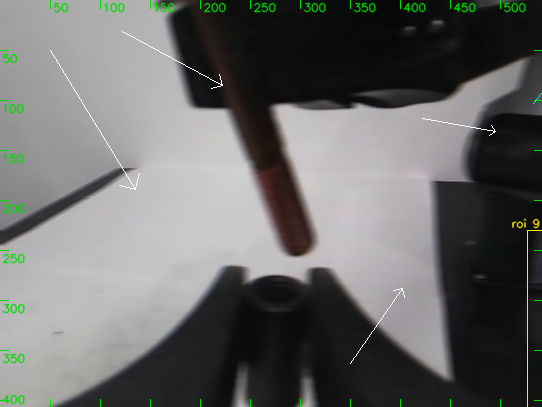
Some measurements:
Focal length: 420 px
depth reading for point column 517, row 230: 15.2 in
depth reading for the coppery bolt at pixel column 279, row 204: 4.4 in
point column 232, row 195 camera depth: 28.3 in
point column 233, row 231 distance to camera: 23.4 in
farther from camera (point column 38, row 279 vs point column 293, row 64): point column 38, row 279
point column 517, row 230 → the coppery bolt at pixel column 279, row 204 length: 13.9 in
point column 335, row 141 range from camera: 29.4 in
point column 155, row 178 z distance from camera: 32.9 in
